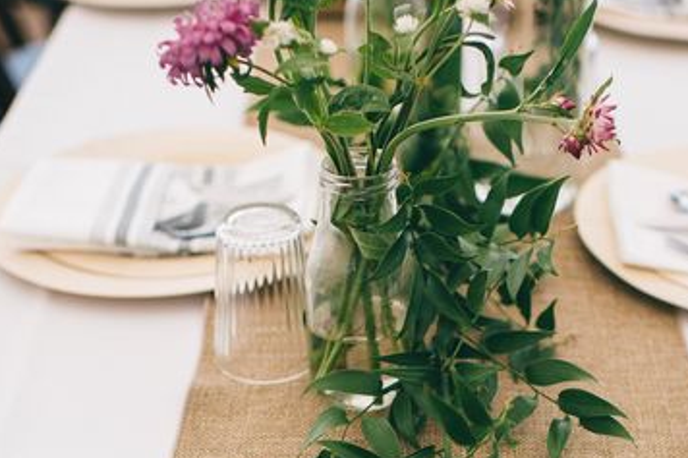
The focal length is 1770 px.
The clear glass vase at pixel (356, 273) is approximately 7 centimeters in width.
Of the white napkin at pixel (147, 200) and the clear glass vase at pixel (356, 273), the more remote from the camera is the white napkin.
The real-world length of the white napkin at pixel (147, 200) comes to approximately 26 centimeters.
Measured end to end, the clear glass vase at pixel (356, 273) is approximately 18 centimeters.
